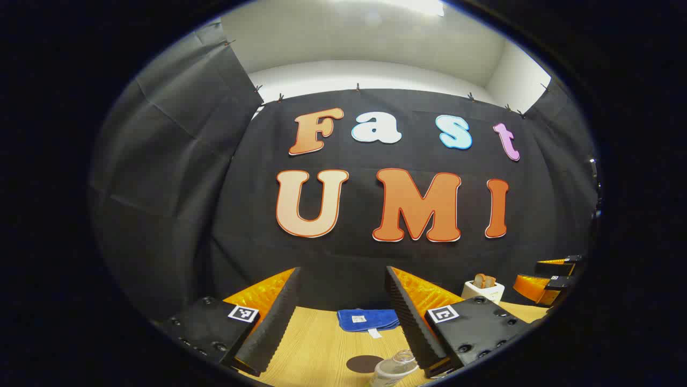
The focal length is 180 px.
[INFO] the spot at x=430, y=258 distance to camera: 510 millimetres.
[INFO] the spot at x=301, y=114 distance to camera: 796 millimetres.
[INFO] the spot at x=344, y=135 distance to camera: 702 millimetres.
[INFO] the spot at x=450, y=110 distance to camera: 634 millimetres.
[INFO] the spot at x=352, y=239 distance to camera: 563 millimetres.
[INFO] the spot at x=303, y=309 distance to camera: 536 millimetres.
